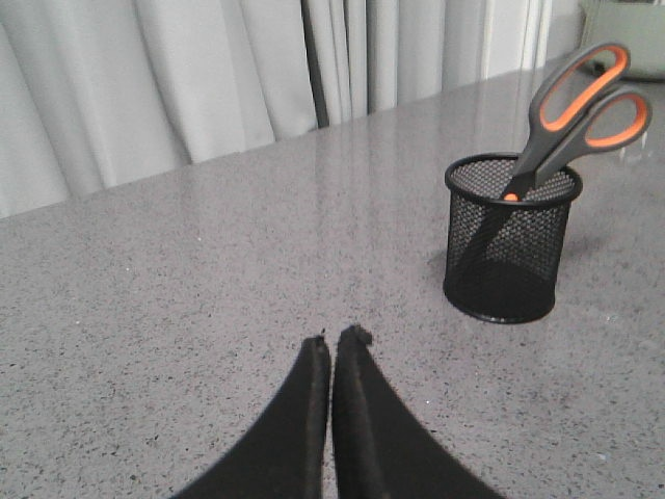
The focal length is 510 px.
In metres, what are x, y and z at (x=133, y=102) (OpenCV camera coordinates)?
(-0.234, -0.148, 0.604)

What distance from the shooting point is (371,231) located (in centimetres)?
50.2

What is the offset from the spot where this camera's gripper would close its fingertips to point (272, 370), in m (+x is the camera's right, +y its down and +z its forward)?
(-0.040, 0.061, 0.224)

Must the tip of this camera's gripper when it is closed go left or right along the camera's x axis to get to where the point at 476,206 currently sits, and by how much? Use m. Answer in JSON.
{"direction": "right", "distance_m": 0.097}

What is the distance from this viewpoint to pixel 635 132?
35.1 cm

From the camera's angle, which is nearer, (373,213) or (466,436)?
(466,436)

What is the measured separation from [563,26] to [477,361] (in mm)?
979

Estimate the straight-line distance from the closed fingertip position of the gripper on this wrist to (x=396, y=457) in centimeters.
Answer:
4.8

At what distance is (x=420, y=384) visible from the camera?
1.067 feet

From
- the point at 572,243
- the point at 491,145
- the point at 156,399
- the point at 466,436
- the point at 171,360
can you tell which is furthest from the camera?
the point at 491,145

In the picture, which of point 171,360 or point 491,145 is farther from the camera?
point 491,145

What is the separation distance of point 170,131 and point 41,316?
0.326 metres

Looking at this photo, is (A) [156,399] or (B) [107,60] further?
(B) [107,60]

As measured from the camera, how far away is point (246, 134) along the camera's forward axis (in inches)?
27.88

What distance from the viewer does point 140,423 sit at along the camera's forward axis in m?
0.306

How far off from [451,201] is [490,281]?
63 mm

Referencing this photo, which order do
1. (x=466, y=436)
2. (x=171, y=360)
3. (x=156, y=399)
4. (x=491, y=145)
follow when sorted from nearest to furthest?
(x=466, y=436) < (x=156, y=399) < (x=171, y=360) < (x=491, y=145)

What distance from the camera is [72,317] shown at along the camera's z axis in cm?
40.0

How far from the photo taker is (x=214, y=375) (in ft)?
1.110

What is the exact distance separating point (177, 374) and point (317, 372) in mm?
275

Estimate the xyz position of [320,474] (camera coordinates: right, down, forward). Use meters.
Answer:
(-0.002, 0.032, 0.068)

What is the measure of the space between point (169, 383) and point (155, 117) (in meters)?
0.397

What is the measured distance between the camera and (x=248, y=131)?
709 millimetres

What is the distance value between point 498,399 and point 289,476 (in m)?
0.279

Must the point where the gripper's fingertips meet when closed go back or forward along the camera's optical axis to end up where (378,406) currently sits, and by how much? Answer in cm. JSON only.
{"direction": "back", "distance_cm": 3.3}

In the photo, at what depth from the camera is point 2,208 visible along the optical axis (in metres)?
0.549

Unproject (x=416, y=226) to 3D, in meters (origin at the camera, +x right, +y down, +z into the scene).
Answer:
(0.082, -0.003, 0.509)
